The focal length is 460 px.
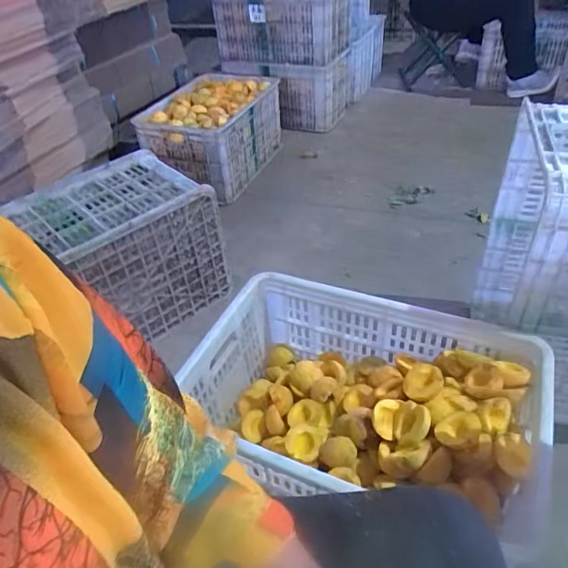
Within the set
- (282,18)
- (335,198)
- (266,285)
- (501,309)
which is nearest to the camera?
(266,285)

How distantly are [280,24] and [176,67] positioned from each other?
521 mm

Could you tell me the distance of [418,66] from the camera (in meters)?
2.497

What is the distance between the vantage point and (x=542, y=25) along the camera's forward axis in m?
1.871

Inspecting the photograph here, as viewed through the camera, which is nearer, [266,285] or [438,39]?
[266,285]

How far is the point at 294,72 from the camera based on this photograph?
6.461 feet

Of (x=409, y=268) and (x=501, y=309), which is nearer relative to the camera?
(x=501, y=309)

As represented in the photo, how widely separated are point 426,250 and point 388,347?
563 mm

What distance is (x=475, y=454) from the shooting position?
620mm

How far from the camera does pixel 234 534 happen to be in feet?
0.967

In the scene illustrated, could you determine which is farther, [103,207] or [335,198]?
[335,198]

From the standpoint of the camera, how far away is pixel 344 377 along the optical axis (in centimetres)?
85.1

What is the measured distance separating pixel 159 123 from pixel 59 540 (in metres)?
1.566

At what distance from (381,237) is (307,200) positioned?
13.78 inches

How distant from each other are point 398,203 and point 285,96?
2.938 ft

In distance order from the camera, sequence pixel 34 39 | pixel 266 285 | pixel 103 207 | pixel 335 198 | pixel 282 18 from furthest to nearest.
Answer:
pixel 282 18, pixel 335 198, pixel 34 39, pixel 103 207, pixel 266 285

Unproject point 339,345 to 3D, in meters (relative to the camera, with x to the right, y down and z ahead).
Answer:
(0.110, 0.122, 0.921)

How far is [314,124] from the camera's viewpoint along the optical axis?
2.120m

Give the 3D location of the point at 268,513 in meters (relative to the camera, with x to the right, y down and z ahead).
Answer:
(-0.010, 0.153, 0.309)

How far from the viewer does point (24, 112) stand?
1.293 meters

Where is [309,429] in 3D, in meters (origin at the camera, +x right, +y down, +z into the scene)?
(0.042, 0.237, 0.751)

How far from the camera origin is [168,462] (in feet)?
0.999

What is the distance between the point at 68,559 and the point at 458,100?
2315mm
